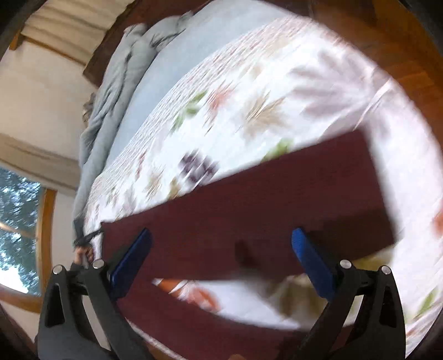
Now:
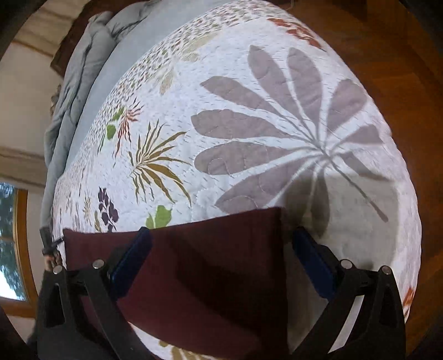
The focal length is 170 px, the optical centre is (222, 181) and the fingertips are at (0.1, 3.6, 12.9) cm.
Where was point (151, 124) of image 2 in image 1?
[258, 92]
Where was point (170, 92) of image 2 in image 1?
[265, 75]
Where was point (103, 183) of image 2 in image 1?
[190, 149]
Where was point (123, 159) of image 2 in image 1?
[222, 124]
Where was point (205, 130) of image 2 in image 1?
[305, 95]
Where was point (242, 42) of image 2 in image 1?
[313, 47]
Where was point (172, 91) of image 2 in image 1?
[267, 74]
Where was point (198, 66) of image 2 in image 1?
[283, 61]
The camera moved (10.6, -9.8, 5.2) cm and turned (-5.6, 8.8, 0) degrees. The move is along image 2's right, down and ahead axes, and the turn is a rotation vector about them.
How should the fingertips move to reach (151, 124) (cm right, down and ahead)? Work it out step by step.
In image 1: (258, 92)
Lens distortion: too large to triangulate
Depth ≈ 19.7 cm
Right of the camera ≈ -9.2 cm
Down from the camera ≈ -7.4 cm
From the fingertips = (right, down, depth) - fingertips = (-9.2, -7.4, 19.7) - (0.1, 3.6, 12.9) = (-9.3, -11.0, 6.8) cm
Is that point where the fingertips would close? no
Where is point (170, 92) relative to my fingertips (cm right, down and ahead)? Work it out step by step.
In image 1: (265, 75)
Lens distortion: too large to triangulate
Depth ≈ 19.1 cm
Right of the camera ≈ -6.8 cm
Down from the camera ≈ -11.5 cm
From the fingertips = (right, down, depth) - fingertips = (-6.8, -11.5, 19.1) - (0.1, 3.6, 12.9) = (-6.9, -15.1, 6.2) cm
Is that point where the fingertips would close? no
